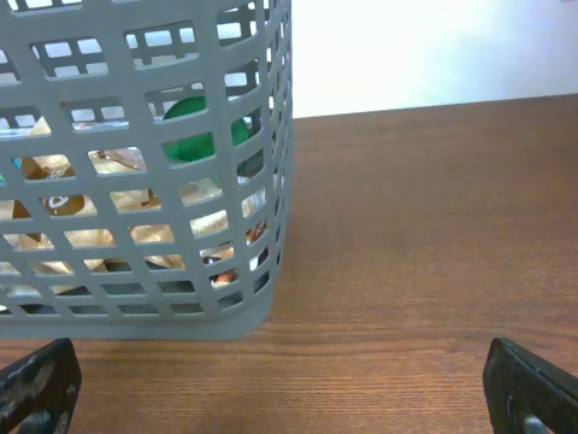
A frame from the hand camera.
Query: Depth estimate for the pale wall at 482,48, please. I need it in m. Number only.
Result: 0.541
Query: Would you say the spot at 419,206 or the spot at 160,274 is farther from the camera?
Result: spot at 419,206
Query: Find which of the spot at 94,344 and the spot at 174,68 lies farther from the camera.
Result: spot at 94,344
